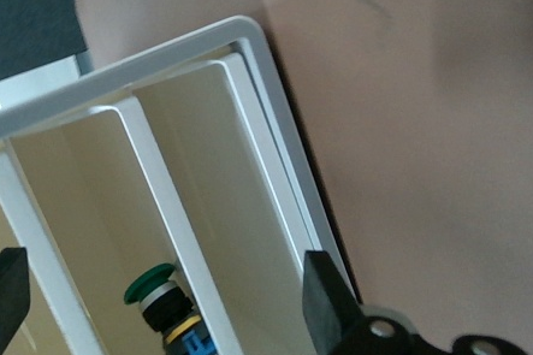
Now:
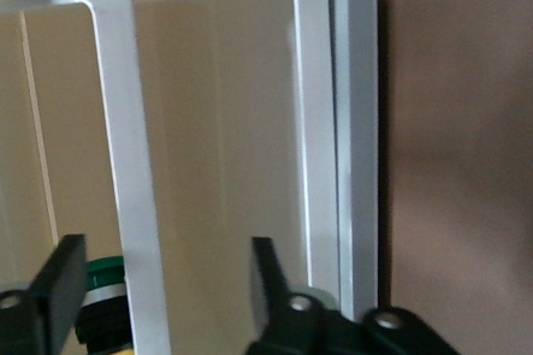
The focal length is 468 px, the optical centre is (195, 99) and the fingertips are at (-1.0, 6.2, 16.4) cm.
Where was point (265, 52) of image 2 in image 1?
[215, 100]
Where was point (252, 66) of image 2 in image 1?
[208, 111]
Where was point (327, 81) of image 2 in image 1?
[258, 107]
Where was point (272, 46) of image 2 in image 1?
[217, 97]
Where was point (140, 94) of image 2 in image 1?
[157, 150]
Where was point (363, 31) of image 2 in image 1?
[269, 73]
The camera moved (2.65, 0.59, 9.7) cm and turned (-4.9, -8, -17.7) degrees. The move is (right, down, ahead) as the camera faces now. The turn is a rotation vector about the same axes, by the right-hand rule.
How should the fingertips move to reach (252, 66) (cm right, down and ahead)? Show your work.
In image 1: (208, 111)
Lens distortion: small
Corrected for the turn = (208, 111) rotated by (4.9, 8, 17.7) degrees = (275, 85)
Parallax in x = 275 - 252 = 23 px
Pixels from centre = 275 - 195 = 80 px
Depth = (focal length * move right - pixels from centre * move ahead) / parallax = (468 * 2.65 - 80 * 9.7) / 23 = (1240.2 - 776) / 23 = 464.2 / 23 = 20.2 cm
Right of the camera = (x - centre x) * depth / focal length = (252 - 195) * 20.2 / 468 = 2.5 cm
Down from the camera = (y - centre y) * depth / focal length = (66 - 99) * 20.2 / 468 = -1.4 cm
From the fingertips = (right, down, depth) - fingertips = (2.5, -1.4, 20.2) - (-1.0, 6.2, 16.4) = (3.5, -7.6, 3.8) cm
Would the fingertips close on that exact spot? no
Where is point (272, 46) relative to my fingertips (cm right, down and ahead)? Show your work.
In image 1: (217, 97)
Lens distortion: small
Corrected for the turn = (217, 97) rotated by (4.9, 8, 17.7) degrees = (288, 74)
Parallax in y = 74 - 46 = 28 px
Pixels from centre = 74 - 99 = -25 px
Depth = (focal length * move down - pixels from centre * move ahead) / parallax = (468 * 0.59 - (-25) * 9.7) / 28 = (276.12 - (-242.5)) / 28 = 518.62 / 28 = 18.5 cm
Right of the camera = (x - centre x) * depth / focal length = (272 - 195) * 18.5 / 468 = 3.0 cm
Down from the camera = (y - centre y) * depth / focal length = (46 - 99) * 18.5 / 468 = -2.1 cm
From the fingertips = (right, down, depth) - fingertips = (3.0, -2.1, 18.5) - (-1.0, 6.2, 16.4) = (4.0, -8.3, 2.1) cm
Would the fingertips close on that exact spot? no
